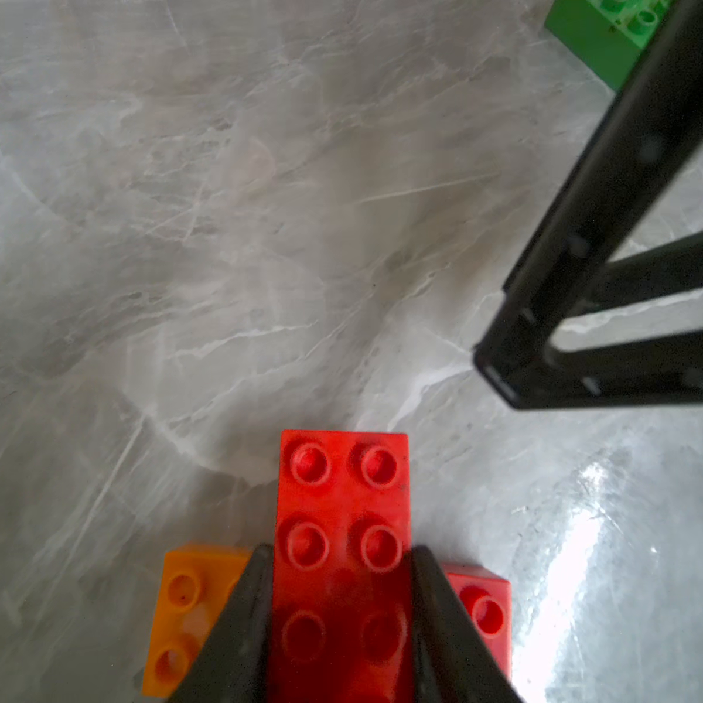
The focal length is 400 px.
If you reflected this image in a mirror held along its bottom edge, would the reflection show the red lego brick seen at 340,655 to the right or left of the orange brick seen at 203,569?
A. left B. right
B

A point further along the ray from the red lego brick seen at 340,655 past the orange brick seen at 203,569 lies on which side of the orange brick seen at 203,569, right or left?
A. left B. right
A

